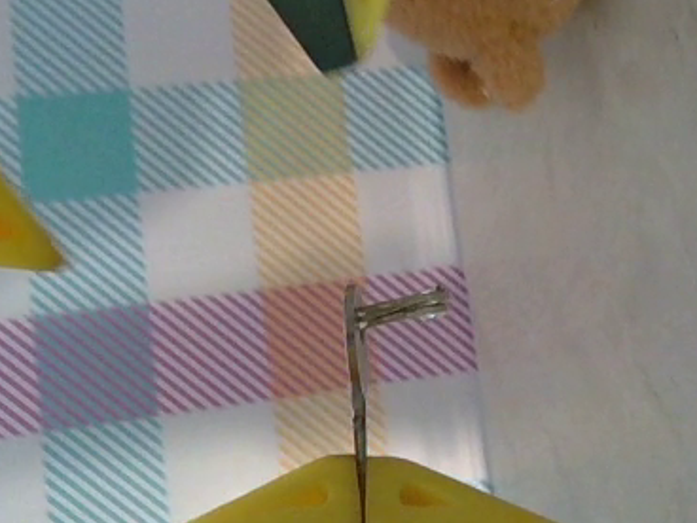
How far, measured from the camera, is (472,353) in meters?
0.619

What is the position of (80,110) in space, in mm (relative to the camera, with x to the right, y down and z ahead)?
(-217, -122, 597)

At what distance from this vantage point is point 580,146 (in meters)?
0.388

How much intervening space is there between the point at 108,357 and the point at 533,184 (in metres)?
0.349

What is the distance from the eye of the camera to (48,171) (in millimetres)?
590

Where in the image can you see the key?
[358, 396]

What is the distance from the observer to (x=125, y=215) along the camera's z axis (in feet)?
1.954

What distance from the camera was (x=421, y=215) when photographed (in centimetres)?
62.5

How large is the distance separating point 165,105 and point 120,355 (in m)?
0.204

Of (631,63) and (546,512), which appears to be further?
(546,512)

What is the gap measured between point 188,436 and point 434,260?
24.2cm

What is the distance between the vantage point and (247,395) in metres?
0.596

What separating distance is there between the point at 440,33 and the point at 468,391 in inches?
13.90

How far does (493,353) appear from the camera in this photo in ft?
1.840

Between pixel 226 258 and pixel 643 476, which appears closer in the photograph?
pixel 643 476

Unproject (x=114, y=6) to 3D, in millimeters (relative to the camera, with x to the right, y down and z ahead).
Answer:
(-195, -212, 608)

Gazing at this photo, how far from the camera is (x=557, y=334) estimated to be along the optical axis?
44.5 centimetres

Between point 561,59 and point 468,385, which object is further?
point 468,385
